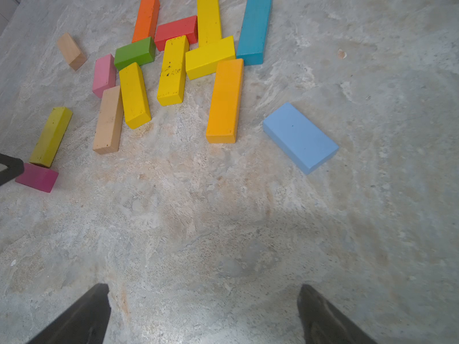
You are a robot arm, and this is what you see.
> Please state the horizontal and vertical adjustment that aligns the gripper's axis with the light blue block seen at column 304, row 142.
0.087 m to the right, 0.042 m up
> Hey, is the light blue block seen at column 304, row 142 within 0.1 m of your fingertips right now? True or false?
False
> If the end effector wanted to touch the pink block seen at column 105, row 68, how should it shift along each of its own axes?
0.151 m to the left, 0.101 m up, 0.275 m forward
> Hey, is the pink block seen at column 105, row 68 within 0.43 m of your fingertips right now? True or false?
True
